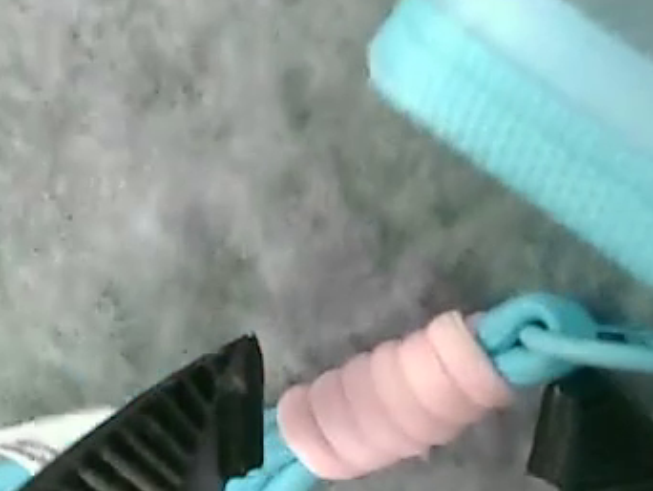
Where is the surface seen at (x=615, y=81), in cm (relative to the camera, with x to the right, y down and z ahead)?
(3.8, -2.1, 11.2)

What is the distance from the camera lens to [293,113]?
14.0 centimetres

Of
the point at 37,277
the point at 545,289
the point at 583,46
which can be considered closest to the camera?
the point at 583,46

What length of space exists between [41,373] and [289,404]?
0.055m

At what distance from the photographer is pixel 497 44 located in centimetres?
11.3

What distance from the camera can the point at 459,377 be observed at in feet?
0.419

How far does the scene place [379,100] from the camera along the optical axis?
0.447ft

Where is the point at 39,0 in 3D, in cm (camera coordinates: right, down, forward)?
(-4.9, -4.2, 14.8)

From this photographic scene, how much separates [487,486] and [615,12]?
78mm

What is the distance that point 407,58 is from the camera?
0.117 m

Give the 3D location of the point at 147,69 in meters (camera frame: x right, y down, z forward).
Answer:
(-0.030, -0.030, 0.146)

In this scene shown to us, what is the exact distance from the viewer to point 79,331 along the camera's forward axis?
0.530ft

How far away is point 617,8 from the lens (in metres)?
0.119

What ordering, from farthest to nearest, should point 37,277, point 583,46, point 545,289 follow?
point 37,277
point 545,289
point 583,46

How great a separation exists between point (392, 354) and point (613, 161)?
44mm

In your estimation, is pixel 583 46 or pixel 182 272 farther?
pixel 182 272

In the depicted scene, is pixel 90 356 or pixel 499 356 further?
pixel 90 356

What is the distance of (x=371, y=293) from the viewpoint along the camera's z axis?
14.4 cm

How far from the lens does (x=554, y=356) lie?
0.124 m

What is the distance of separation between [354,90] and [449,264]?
0.032 metres
